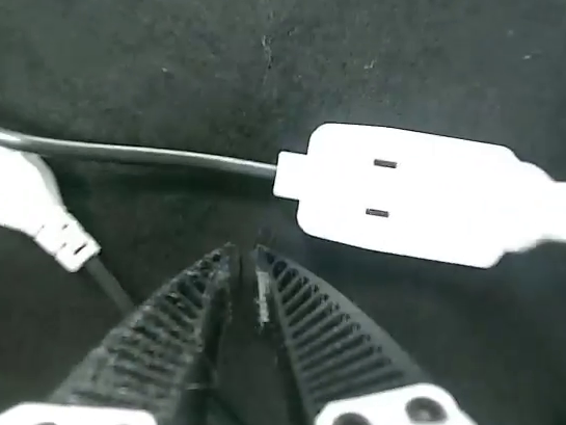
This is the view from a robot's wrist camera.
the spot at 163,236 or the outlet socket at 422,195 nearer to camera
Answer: The outlet socket at 422,195
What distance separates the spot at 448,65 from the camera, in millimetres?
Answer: 131 mm
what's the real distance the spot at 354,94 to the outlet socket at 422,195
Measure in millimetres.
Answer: 39 mm
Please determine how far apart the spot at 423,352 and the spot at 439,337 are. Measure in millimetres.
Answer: 6 mm
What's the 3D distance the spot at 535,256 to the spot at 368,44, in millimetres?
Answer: 75 mm
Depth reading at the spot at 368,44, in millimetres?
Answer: 132 mm
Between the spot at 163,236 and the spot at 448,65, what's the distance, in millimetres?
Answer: 94 mm
